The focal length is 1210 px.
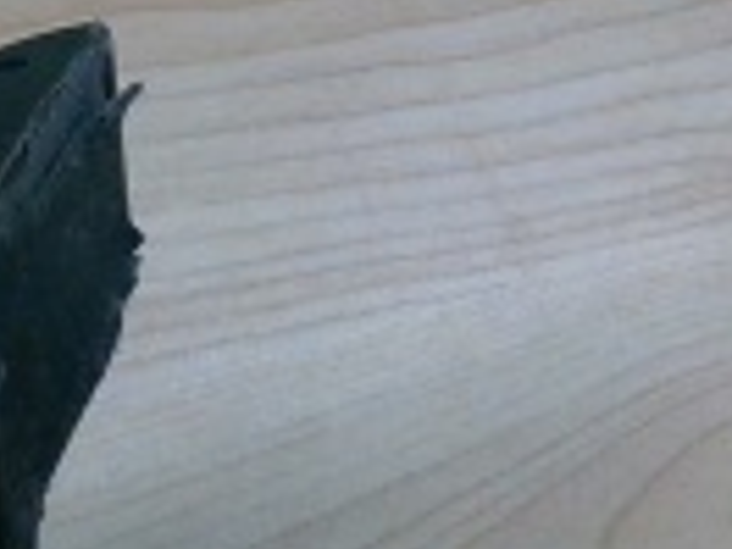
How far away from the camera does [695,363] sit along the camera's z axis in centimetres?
18.9

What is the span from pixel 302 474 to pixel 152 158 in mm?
59

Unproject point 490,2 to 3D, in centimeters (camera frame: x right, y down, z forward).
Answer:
(2.4, -5.2, 22.7)

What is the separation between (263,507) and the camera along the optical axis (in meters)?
0.166

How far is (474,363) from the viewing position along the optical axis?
18.3cm

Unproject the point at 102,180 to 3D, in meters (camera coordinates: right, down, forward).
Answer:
(-0.022, -0.008, 0.104)

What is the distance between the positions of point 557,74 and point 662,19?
29mm

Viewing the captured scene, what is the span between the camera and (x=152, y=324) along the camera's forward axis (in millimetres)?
179

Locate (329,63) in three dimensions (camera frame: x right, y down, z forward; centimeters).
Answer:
(-0.6, -3.8, 21.1)

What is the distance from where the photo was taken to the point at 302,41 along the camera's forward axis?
214mm

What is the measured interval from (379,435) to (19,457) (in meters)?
0.094

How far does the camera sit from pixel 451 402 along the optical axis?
0.179 metres

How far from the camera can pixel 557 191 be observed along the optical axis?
203 millimetres

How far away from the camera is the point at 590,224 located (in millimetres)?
200

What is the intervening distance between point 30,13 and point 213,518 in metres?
0.096

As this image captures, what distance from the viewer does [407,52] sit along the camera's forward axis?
216mm

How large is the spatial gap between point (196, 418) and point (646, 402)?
67mm

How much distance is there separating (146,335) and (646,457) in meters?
0.075
